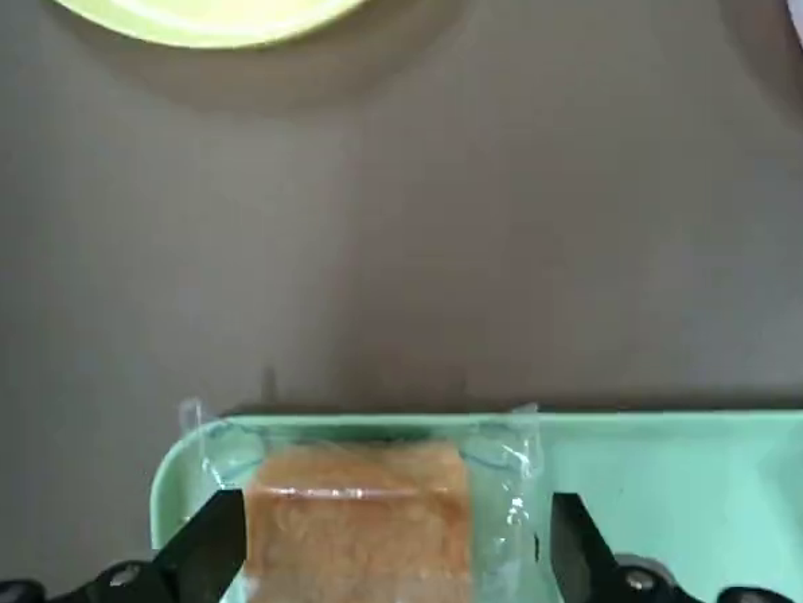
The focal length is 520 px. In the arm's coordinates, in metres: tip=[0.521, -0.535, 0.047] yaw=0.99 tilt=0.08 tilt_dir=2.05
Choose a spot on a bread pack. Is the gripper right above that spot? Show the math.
Bread pack: pixel (357, 520)
Spot straight below the gripper: (401, 497)
Gap right in the image ≈ -0.014 m
Gap up in the image ≈ -0.007 m
Image right, in the arm's axes = (cos(yaw), sin(yaw)) = (cos(0.99), sin(0.99)) = (0.549, 0.836)
Image up, in the arm's axes = (-sin(yaw), cos(yaw)) = (-0.836, 0.549)
Move = gap right × image right + gap up × image up = -0.014 × (0.549, 0.836) + (-0.007) × (-0.836, 0.549) = (-0.002, -0.016) m
Target = tip + move = (0.521, -0.535) + (-0.002, -0.016) = (0.519, -0.551) m
Length of the move = √((-0.002)² + (-0.016)²) = 0.016 m
Lined up (within 0.02 m)? 0.016 < 0.02, so yes
